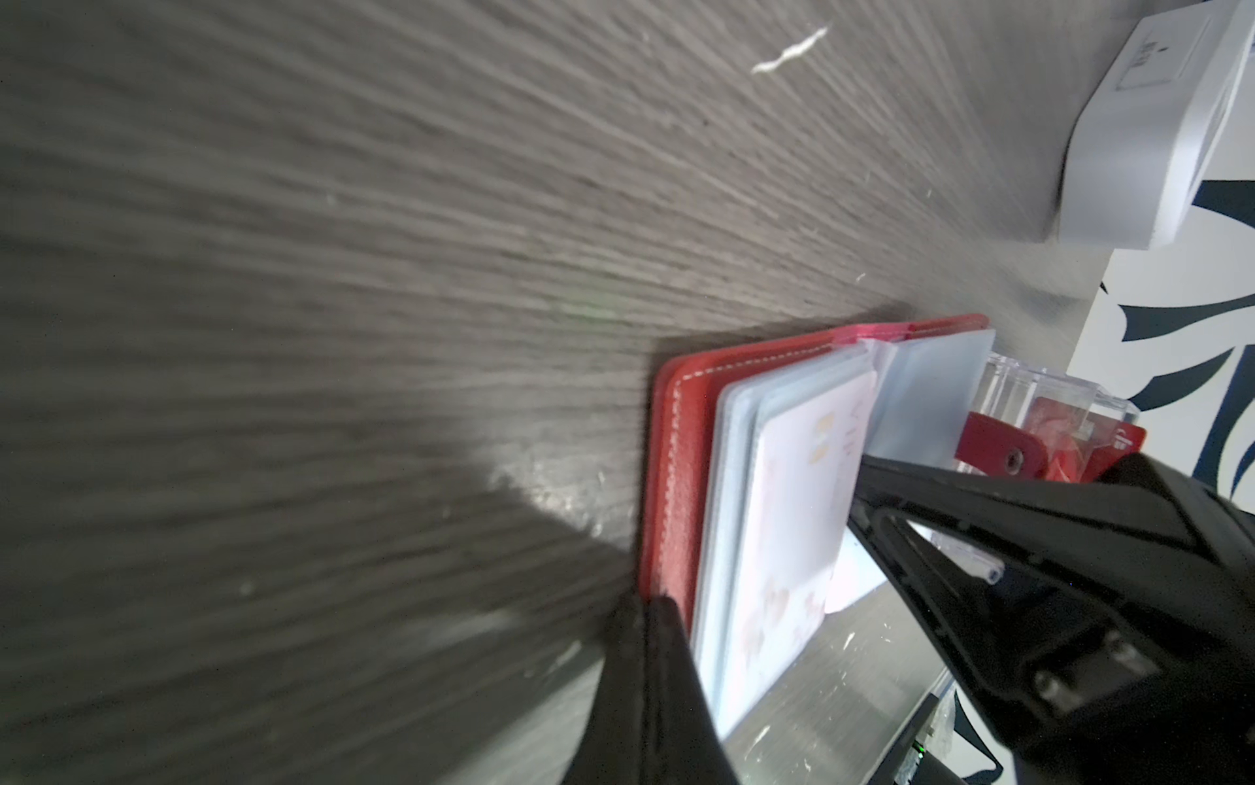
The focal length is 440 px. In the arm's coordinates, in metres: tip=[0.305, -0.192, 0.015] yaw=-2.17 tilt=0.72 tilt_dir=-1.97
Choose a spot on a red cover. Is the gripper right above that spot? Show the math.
Red cover: pixel (690, 383)
Going straight down, the gripper lands at: (632, 631)
Offset right in the picture ≈ 0.009 m
Offset up in the picture ≈ 0.053 m
Picture right, in the arm's axes = (cos(yaw), sin(yaw)) = (cos(-2.17), sin(-2.17)) = (-0.564, -0.826)
Picture up, in the arm's axes = (-sin(yaw), cos(yaw)) = (0.826, -0.564)
Move = offset right * picture right + offset up * picture up = 0.009 * (-0.564, -0.826) + 0.053 * (0.826, -0.564) = (0.039, -0.037) m
Goal = tip + move = (0.305, -0.192) + (0.039, -0.037) = (0.344, -0.229) m
Distance to move = sqrt(0.039^2 + (-0.037)^2) = 0.054 m
Lined up (within 0.02 m)? 0.054 >= 0.02, so no
